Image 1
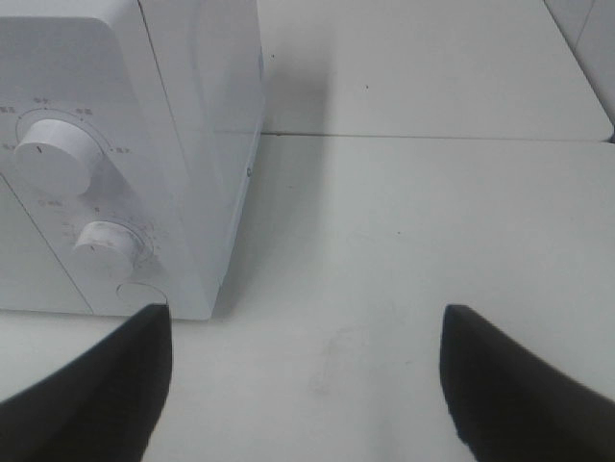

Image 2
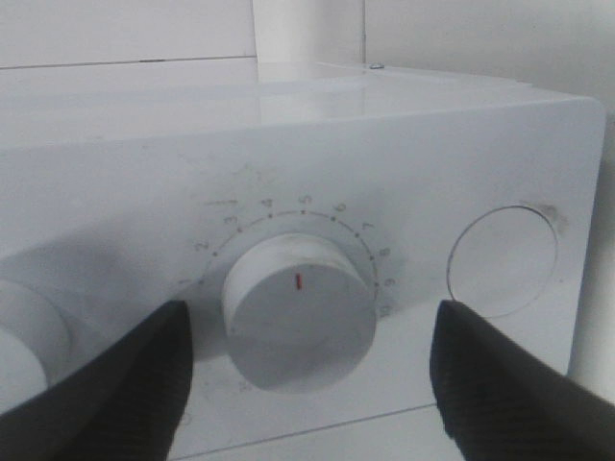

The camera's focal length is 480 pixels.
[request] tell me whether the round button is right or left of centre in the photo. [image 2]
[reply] right
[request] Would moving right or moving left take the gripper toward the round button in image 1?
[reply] left
